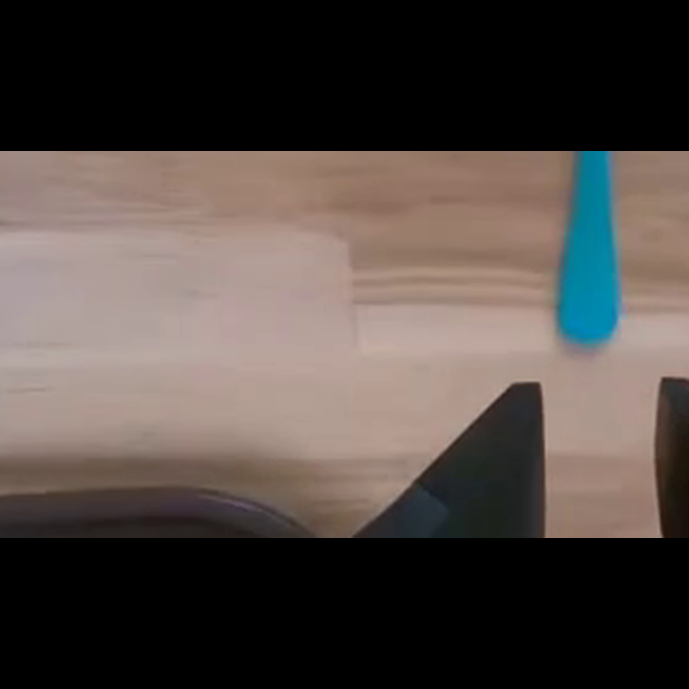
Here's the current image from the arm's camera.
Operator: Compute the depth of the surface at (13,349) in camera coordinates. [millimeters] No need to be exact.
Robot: Estimated at 287 millimetres.
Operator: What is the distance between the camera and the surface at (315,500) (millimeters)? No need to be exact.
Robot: Somewhere near 283 millimetres.
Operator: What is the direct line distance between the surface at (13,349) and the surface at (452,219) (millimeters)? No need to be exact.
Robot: Somewhere around 151 millimetres.
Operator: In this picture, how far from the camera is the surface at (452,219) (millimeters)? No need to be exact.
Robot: Roughly 248 millimetres.
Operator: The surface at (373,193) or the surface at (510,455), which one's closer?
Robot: That would be the surface at (510,455).
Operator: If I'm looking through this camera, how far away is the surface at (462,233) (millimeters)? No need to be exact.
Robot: Roughly 249 millimetres from the viewpoint.
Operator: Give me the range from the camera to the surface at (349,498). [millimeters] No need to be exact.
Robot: It's roughly 280 millimetres from the lens.
